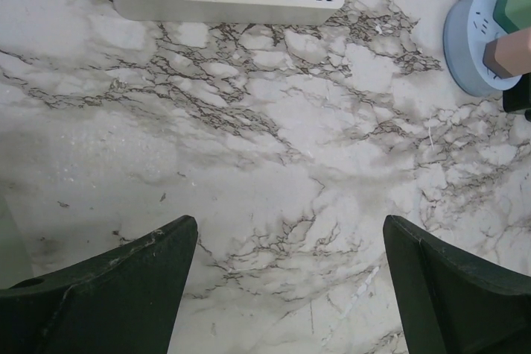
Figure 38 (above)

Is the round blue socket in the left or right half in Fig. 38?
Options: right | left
right

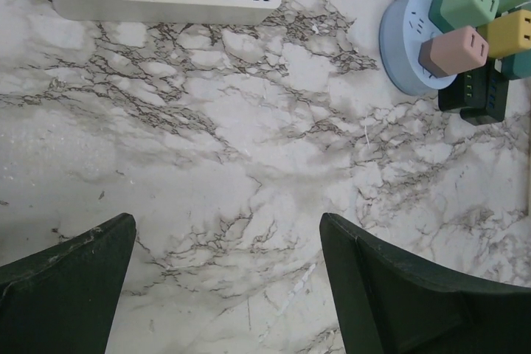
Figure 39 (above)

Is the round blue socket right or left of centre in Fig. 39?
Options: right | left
right

